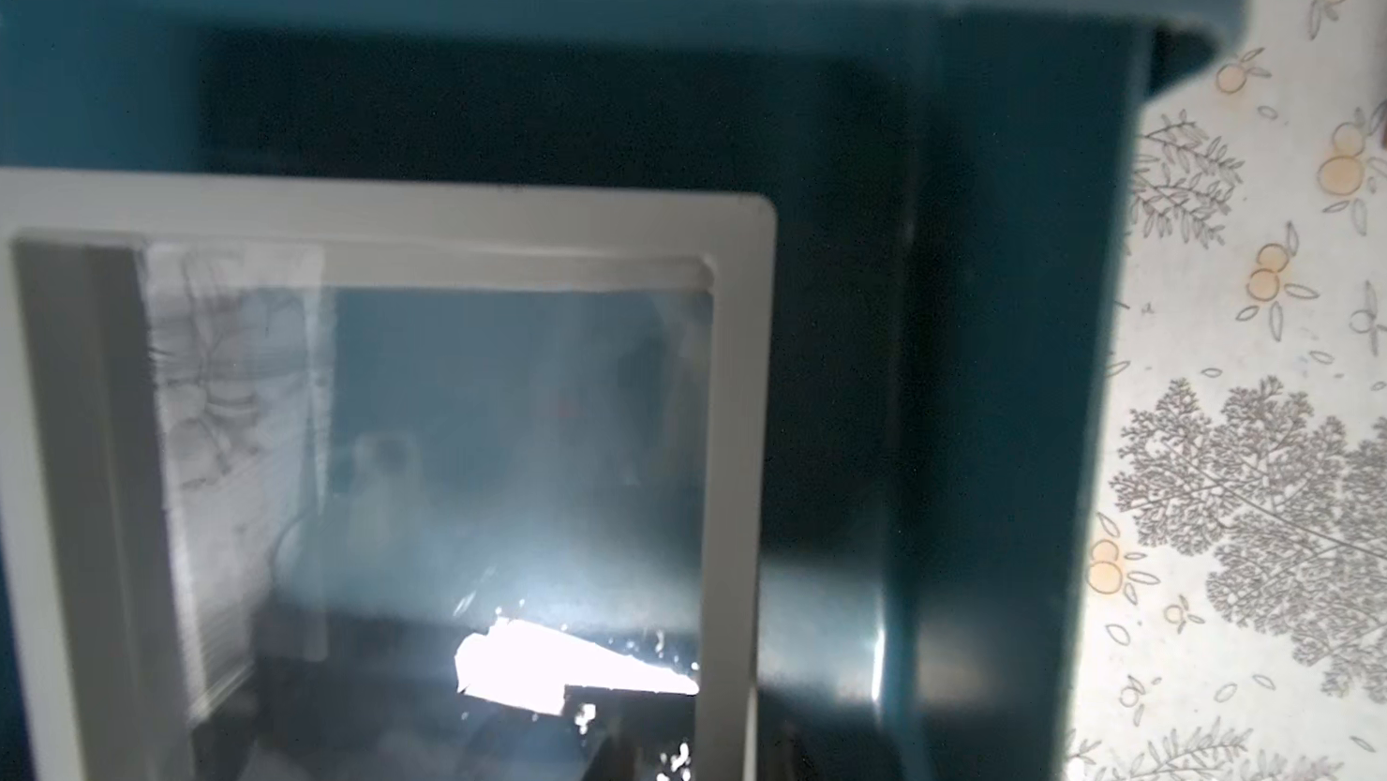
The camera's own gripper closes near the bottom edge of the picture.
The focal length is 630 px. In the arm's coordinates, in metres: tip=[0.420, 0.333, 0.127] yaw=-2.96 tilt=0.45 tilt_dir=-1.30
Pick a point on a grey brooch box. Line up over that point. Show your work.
Grey brooch box: pixel (53, 529)
Spot straight below the gripper: (702, 768)
Gap right in the picture ≈ -0.099 m
Gap up in the picture ≈ 0.033 m
Picture right, in the arm's axes = (cos(yaw), sin(yaw)) = (cos(-2.96), sin(-2.96)) = (-0.984, -0.181)
Picture up, in the arm's axes = (-sin(yaw), cos(yaw)) = (0.181, -0.984)
Move = gap right × picture right + gap up × picture up = -0.099 × (-0.984, -0.181) + 0.033 × (0.181, -0.984) = (0.103, -0.015) m
New position = tip + move = (0.420, 0.333) + (0.103, -0.015) = (0.523, 0.318) m
Distance to move = √(0.103² + (-0.015)²) = 0.104 m
Lined up before the move (within 0.02 m)? 0.104 ≥ 0.02, so no
